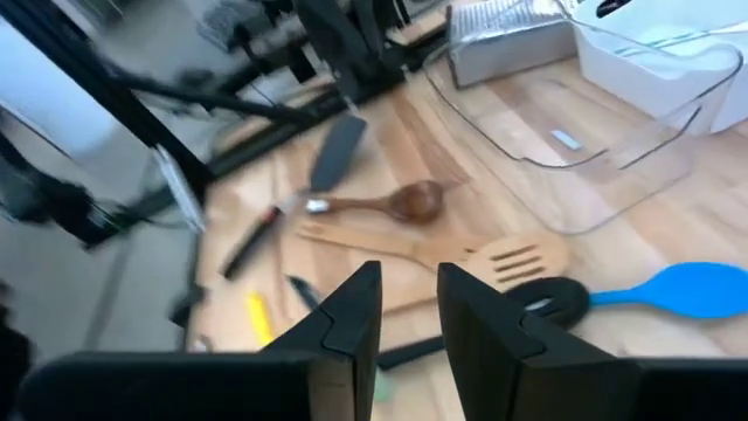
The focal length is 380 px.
Is the x-value of the dark wooden spoon at (414, 204) larger than that of the blue spoon at (699, 290) in the image? no
Which side of the dark wooden spoon at (414, 204), right or left in the camera view, faces away from the blue spoon at (699, 290)? left
